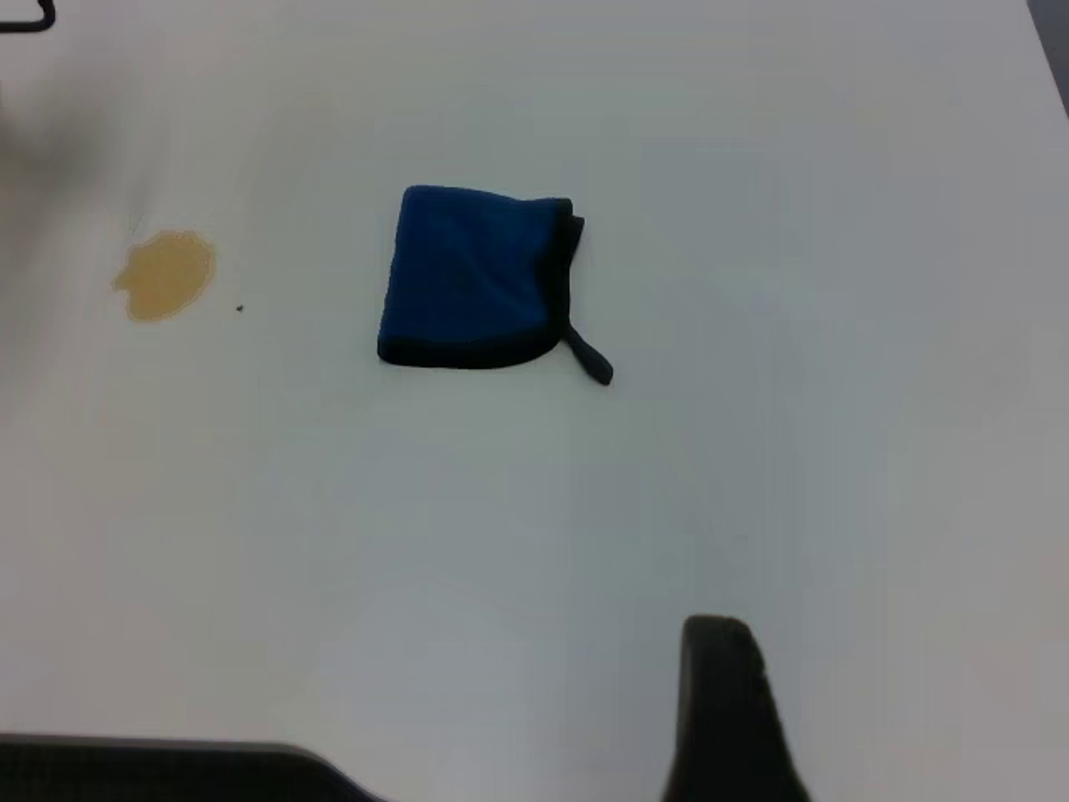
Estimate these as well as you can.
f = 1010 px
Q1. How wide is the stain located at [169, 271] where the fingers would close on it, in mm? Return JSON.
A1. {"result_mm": 55}

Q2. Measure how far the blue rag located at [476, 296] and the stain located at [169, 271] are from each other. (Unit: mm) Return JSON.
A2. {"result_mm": 184}

